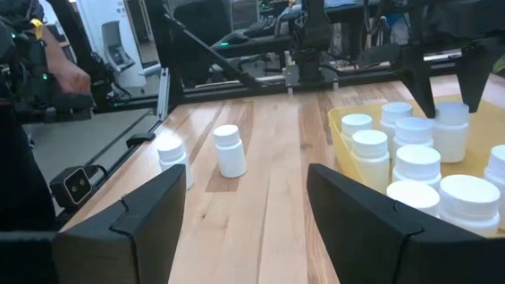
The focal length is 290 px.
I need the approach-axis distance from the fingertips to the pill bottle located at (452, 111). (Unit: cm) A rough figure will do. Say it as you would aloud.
Twenty-three centimetres.
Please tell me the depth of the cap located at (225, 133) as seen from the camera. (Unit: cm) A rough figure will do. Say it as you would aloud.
Forty-one centimetres.
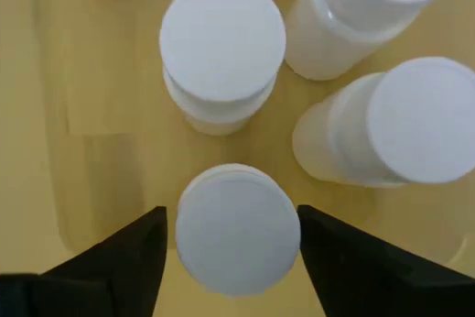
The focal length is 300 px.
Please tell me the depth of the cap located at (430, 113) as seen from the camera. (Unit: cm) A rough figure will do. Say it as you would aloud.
Eight centimetres.
